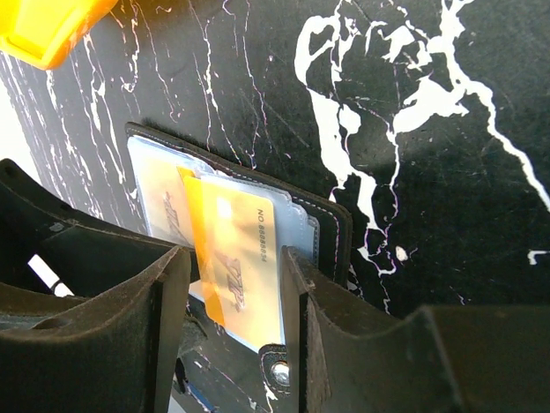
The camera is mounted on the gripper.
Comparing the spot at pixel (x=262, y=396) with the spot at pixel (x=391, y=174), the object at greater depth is the spot at pixel (x=262, y=396).
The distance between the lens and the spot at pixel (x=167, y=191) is 20 cm.
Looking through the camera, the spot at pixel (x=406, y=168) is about 11 cm away.
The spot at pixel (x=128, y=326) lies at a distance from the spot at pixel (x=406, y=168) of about 8 cm.
